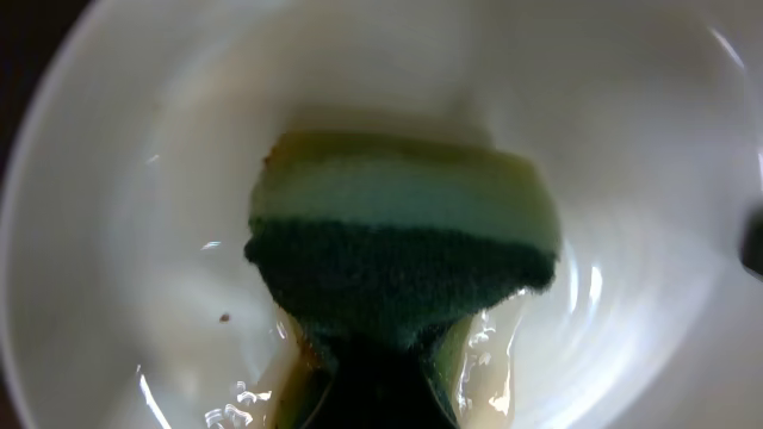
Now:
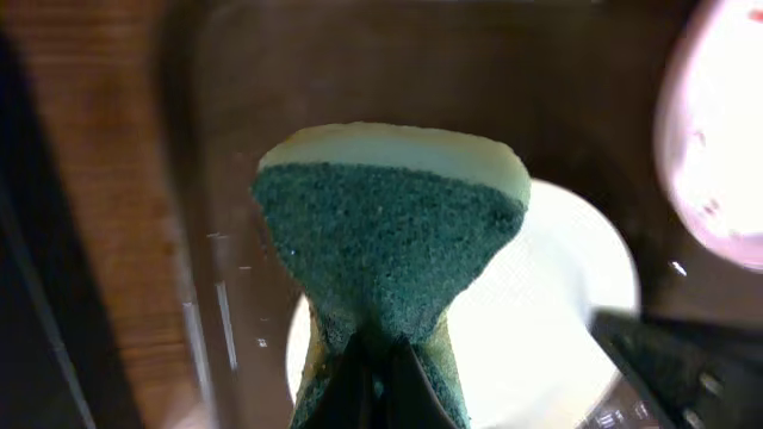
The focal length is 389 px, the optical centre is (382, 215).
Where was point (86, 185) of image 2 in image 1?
out of view
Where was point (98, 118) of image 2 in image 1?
out of view
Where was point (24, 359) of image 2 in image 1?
out of view
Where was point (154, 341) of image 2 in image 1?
out of view
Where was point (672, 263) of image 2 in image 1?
out of view
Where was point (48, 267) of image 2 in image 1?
out of view
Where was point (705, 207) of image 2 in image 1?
out of view
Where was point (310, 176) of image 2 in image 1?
moved
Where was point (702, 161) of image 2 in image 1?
out of view
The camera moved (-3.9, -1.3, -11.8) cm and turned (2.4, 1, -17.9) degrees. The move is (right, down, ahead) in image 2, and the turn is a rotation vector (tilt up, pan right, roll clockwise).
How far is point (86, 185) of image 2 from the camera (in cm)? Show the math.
Same point in image 1: out of view, so can't triangulate
Estimated depth ≈ 19.0 cm
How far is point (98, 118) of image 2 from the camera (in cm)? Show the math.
Same point in image 1: out of view, so can't triangulate
Estimated depth ≈ 18.1 cm
